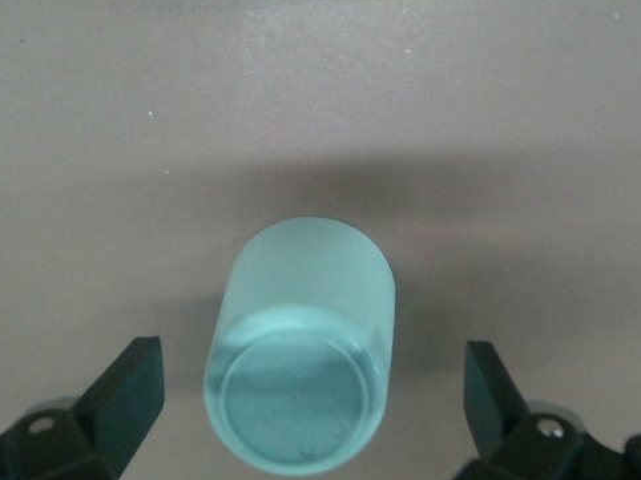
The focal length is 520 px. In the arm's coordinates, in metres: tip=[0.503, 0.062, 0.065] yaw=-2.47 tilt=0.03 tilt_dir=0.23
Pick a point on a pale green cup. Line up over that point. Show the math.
Pale green cup: at (303, 357)
Spot straight below the gripper: (319, 354)
Offset right in the image ≈ -0.004 m
Offset up in the image ≈ 0.006 m
Image right, in the arm's axes = (cos(yaw), sin(yaw)) = (cos(-2.47), sin(-2.47)) = (-0.783, -0.622)
Image up, in the arm's axes = (-sin(yaw), cos(yaw)) = (0.622, -0.783)
Move = offset right · image right + offset up · image up = -0.004 · (-0.783, -0.622) + 0.006 · (0.622, -0.783) = (0.007, -0.002) m
New position = tip + move = (0.503, 0.062) + (0.007, -0.002) = (0.510, 0.060) m
Distance to move = √(0.007² + (-0.002)²) = 0.007 m
Lined up to begin with (within 0.02 m)? 0.007 < 0.02, so yes
